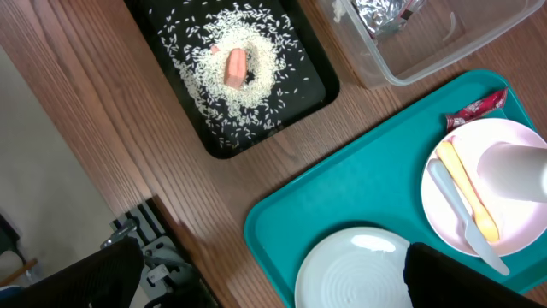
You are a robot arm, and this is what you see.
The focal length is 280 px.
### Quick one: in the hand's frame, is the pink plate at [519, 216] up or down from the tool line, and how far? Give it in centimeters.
The up/down move of the end effector in its own frame that lines it up with the pink plate at [519, 216] is 17.1 cm down.

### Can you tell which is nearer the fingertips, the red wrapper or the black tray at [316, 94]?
Weighing the red wrapper against the black tray, the one closer to the hand is the black tray.

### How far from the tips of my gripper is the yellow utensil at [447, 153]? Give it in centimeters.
Distance from the claw tips to the yellow utensil is estimated at 36.1 cm.

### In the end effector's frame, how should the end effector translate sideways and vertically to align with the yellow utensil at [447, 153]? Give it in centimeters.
The sideways and vertical offset from the gripper's axis to the yellow utensil at [447, 153] is 23.1 cm right and 8.9 cm down.

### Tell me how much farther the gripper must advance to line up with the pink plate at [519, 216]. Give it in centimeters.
The approach-axis offset between the TCP and the pink plate is 23.3 cm.

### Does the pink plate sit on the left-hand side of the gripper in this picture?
No

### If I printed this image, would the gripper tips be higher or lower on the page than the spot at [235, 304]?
In the image, the gripper tips appear higher than the spot at [235, 304].

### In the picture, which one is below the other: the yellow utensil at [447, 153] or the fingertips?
In the picture, the fingertips are below the yellow utensil at [447, 153].

